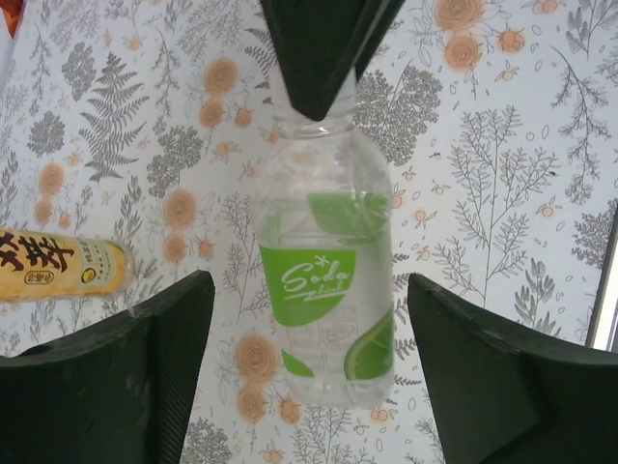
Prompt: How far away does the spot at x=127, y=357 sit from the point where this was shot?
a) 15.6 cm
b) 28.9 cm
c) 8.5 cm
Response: c

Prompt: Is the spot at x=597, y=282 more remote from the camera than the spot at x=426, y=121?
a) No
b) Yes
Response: a

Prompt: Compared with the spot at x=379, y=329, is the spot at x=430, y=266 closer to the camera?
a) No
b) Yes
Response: a

